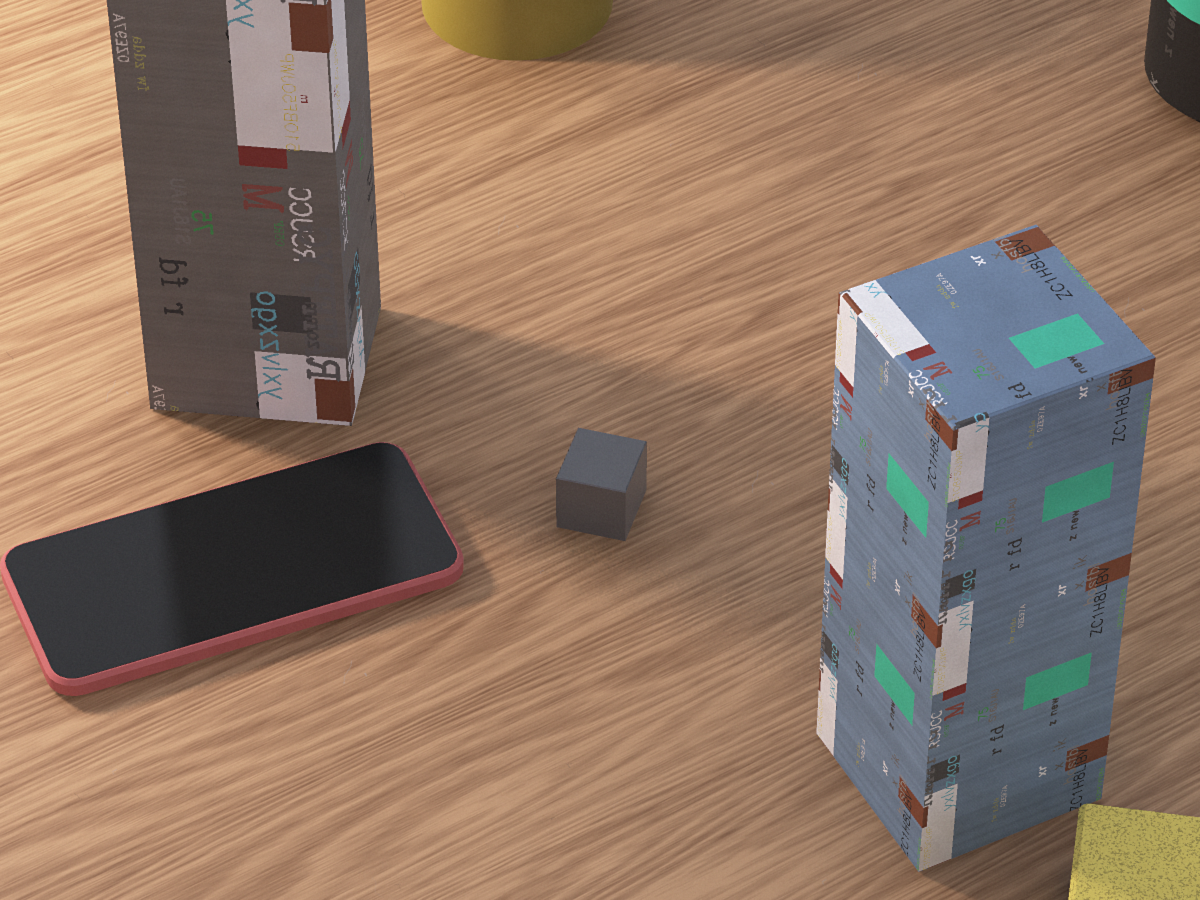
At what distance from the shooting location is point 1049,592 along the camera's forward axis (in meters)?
1.277

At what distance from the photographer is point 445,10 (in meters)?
1.649

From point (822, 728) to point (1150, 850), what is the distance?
130 mm

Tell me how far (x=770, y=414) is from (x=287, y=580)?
0.195 meters

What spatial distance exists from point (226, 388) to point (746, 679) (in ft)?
0.749

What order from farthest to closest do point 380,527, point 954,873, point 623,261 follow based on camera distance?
point 623,261 > point 380,527 > point 954,873

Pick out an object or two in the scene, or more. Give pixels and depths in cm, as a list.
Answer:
- box (978, 541): 124.3 cm
- phone (229, 567): 143.2 cm

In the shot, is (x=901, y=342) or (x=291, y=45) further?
(x=291, y=45)

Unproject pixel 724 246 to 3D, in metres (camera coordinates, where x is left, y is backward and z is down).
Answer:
(-0.048, -1.568, -0.078)

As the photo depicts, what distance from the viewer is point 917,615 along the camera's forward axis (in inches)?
50.11

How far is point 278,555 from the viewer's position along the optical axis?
4.713 feet

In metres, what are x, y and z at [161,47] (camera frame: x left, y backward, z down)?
(0.148, -1.384, -0.136)

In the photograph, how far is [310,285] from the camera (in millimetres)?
1450

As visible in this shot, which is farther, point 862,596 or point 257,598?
point 257,598

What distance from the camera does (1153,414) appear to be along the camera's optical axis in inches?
59.05

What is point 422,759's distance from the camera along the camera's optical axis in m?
1.378

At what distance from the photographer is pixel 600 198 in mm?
1589

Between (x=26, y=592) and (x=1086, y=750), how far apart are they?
0.371 meters
